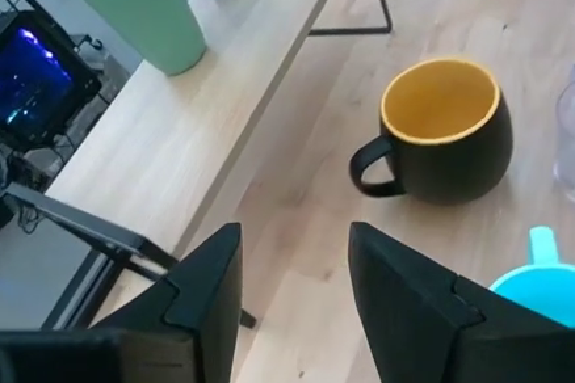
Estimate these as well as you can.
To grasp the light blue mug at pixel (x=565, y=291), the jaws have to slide right.
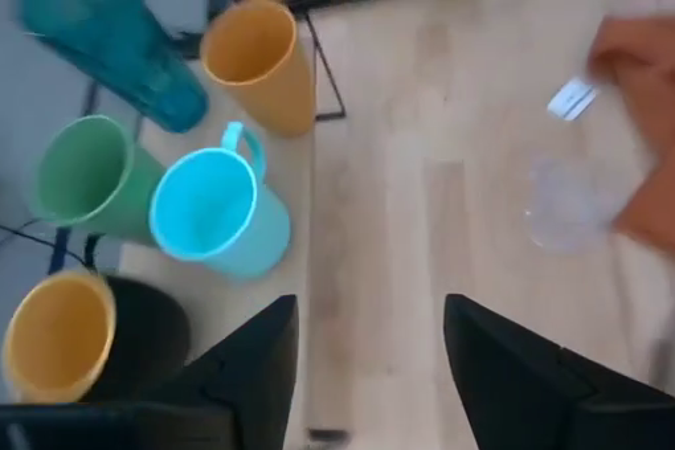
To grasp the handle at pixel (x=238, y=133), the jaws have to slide left.
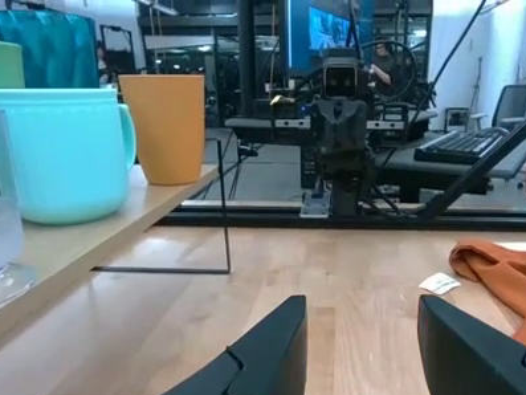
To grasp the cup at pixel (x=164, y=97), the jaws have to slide left.
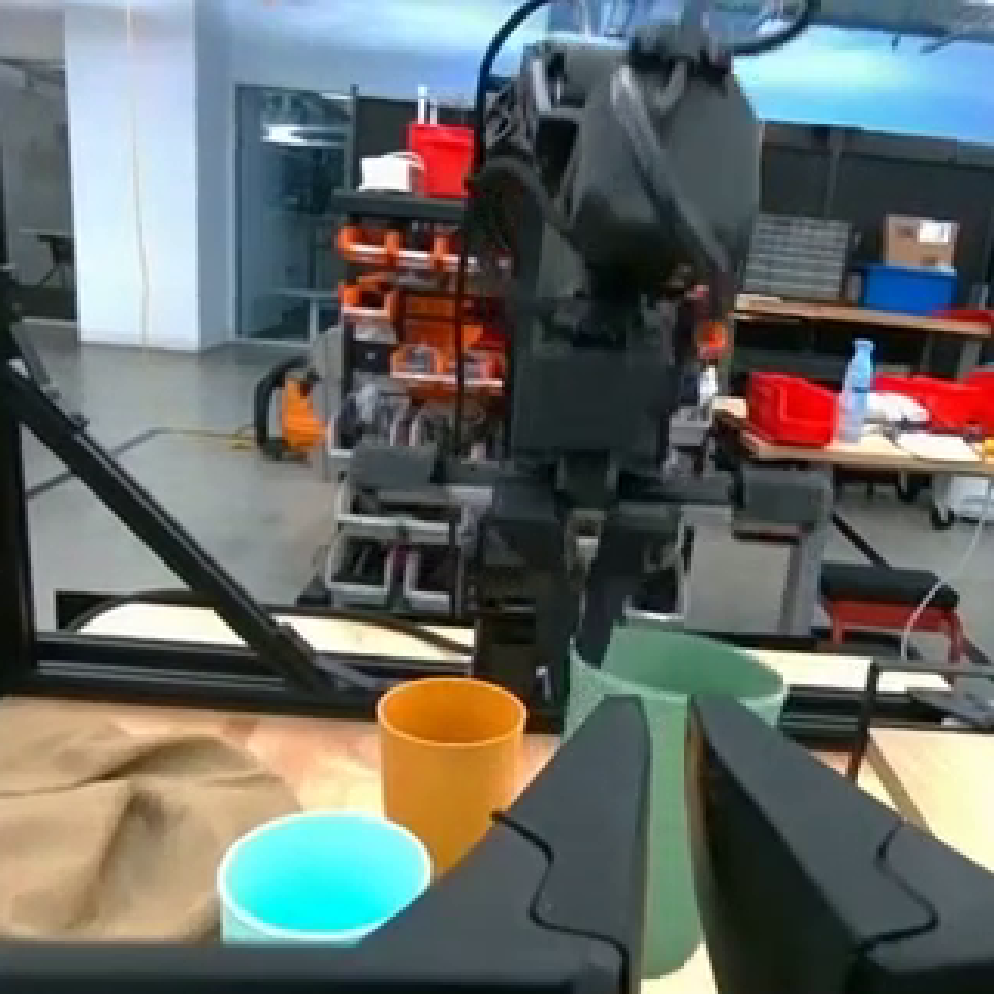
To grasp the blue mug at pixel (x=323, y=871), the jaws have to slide left.
